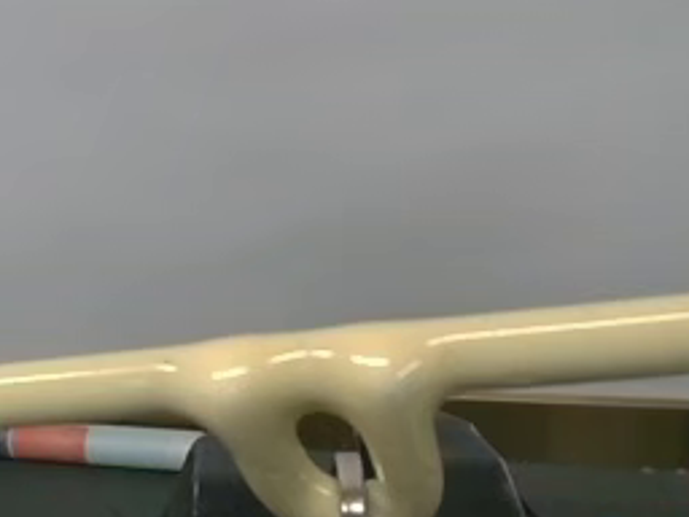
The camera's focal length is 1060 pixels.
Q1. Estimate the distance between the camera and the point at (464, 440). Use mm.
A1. 86

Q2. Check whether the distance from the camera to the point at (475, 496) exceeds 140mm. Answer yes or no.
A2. no

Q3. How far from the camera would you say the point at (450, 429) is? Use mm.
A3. 87

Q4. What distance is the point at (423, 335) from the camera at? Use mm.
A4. 70

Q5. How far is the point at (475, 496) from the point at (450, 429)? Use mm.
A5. 9

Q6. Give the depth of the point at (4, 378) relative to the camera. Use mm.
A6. 76

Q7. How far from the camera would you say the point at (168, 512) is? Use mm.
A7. 76

